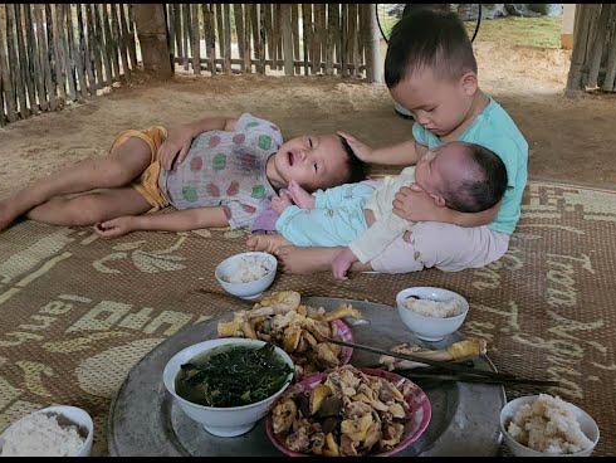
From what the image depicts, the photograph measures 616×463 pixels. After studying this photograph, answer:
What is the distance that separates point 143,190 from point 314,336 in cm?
183

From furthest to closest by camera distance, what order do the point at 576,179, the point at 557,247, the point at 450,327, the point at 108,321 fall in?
1. the point at 576,179
2. the point at 557,247
3. the point at 108,321
4. the point at 450,327

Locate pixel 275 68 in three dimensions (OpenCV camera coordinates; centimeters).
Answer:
(-36, -181, 706)

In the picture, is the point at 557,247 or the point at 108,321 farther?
the point at 557,247

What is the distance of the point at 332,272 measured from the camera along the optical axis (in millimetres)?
2746

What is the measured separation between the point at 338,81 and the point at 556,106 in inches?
87.6

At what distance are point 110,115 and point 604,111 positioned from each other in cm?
435

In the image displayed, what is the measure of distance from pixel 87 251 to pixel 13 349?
791 mm

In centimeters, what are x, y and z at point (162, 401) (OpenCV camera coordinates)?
(-38, 45, 166)

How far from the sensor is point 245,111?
19.3 feet

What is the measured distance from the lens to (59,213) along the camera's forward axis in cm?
315

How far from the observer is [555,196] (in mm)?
3500

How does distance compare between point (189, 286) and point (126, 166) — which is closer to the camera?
point (189, 286)

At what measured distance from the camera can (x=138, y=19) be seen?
22.5 feet

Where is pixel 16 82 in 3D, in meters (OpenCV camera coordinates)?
(-2.48, -1.27, 5.37)

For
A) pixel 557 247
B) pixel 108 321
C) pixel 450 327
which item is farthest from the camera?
pixel 557 247

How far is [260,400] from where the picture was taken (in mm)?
1517

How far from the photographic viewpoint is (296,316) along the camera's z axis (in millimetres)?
1907

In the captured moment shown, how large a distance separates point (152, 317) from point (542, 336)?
1.44 metres

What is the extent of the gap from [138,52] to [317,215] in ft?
17.3

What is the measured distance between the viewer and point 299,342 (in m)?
1.83

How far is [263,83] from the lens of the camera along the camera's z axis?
681 centimetres

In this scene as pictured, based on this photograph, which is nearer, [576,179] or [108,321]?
[108,321]
